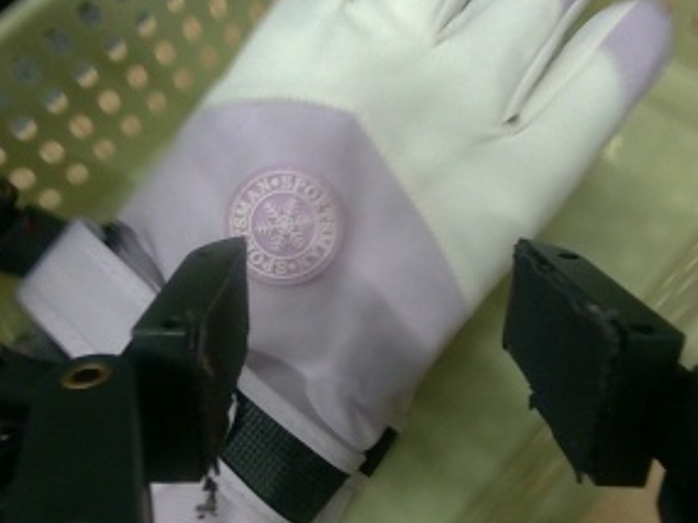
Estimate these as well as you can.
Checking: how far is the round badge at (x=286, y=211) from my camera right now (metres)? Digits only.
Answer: 0.115
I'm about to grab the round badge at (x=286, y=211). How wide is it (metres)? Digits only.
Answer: 0.025
